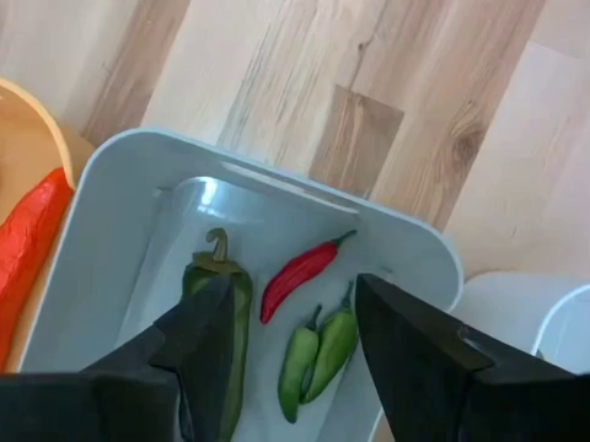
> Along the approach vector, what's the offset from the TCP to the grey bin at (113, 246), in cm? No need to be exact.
7 cm
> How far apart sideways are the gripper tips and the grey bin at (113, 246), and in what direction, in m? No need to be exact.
Left by 0.08 m
